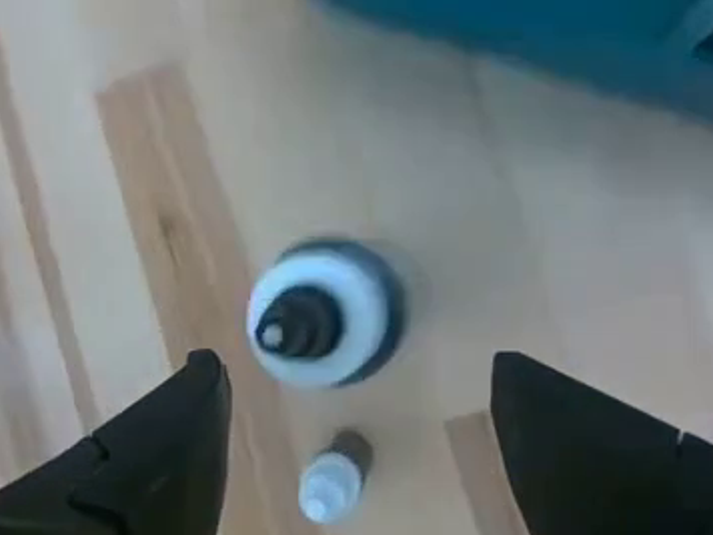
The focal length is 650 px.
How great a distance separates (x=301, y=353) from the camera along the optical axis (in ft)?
0.380

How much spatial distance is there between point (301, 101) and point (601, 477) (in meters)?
0.180

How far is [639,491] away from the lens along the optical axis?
0.228ft

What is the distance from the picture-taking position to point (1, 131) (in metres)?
0.249

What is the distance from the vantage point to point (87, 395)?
0.245 m

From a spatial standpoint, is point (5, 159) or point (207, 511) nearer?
point (207, 511)

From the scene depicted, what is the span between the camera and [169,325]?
0.239 meters

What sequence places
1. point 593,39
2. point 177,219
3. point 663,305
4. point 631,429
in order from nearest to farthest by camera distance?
point 631,429
point 593,39
point 663,305
point 177,219

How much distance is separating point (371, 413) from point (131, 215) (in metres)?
0.116

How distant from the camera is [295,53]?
0.228m

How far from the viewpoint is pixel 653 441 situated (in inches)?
2.96

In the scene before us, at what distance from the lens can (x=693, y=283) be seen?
209 mm

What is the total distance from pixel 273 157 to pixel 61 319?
106 mm

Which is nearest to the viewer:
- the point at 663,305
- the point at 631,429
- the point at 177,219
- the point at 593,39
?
the point at 631,429

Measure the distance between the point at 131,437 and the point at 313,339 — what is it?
1.94 inches

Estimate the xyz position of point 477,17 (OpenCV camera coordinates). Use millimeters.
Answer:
(28, -59, 155)

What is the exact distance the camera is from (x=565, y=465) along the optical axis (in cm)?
8.4

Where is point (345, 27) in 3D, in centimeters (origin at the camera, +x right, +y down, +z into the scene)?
(-0.4, -8.3, 22.5)

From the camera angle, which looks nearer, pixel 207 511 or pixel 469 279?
pixel 207 511

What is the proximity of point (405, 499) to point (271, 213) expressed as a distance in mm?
110

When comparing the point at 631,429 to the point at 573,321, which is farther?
the point at 573,321

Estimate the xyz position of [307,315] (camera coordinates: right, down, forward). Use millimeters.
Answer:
(-9, 9, 118)

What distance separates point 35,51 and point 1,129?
0.034 metres
